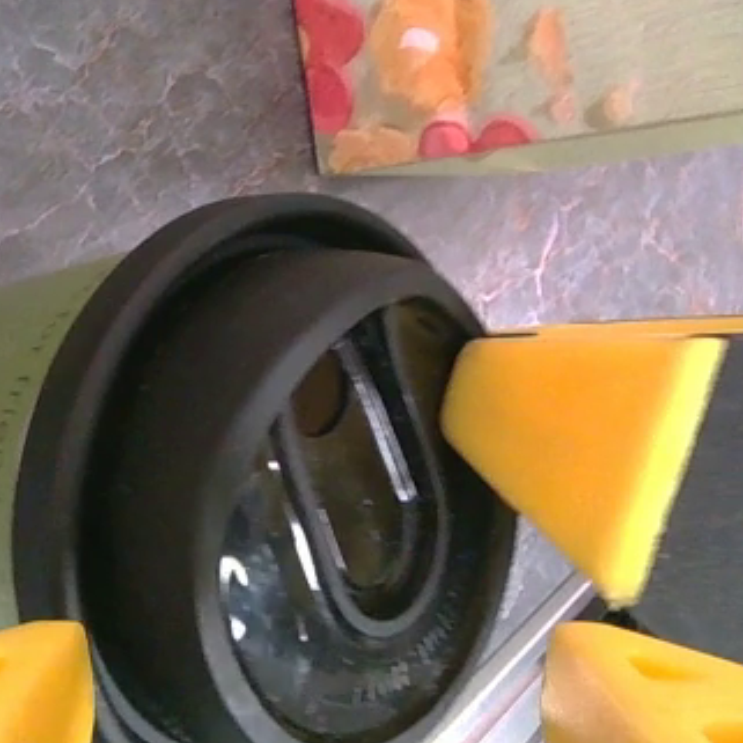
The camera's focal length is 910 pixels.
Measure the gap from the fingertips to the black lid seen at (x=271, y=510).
about 2.3 cm
